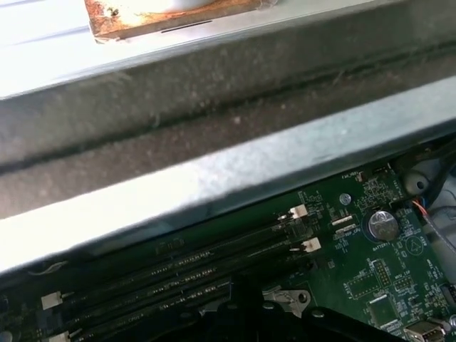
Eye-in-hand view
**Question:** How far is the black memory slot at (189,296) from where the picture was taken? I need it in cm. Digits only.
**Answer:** 16.4

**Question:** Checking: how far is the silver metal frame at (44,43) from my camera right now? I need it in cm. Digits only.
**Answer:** 22.3

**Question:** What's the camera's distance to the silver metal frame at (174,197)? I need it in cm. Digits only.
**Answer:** 3.2

